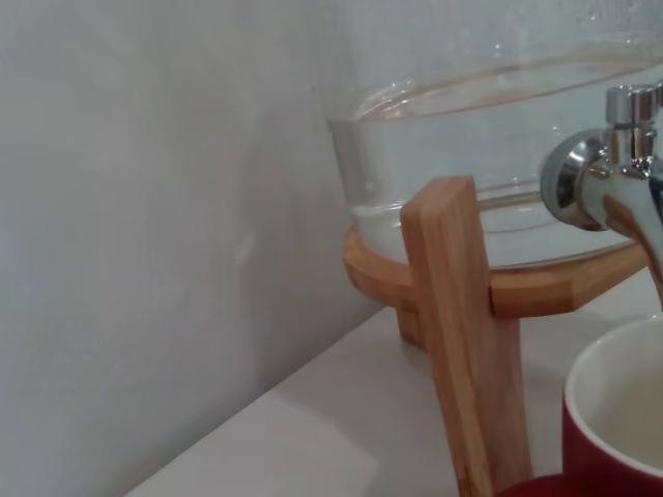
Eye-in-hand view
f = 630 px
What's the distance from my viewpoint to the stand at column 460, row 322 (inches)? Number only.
8.0
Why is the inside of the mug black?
It isn't black; it's white.
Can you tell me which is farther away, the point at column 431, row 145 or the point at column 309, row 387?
point at column 309, row 387
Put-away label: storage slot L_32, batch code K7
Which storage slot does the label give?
Storage slot L_32
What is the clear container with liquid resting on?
The clear container is resting on a wooden stand.
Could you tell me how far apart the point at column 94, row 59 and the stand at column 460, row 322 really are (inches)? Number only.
8.3
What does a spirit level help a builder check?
A spirit level helps a builder check whether a surface is perfectly horizontal or vertical.
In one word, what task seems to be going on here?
Filling
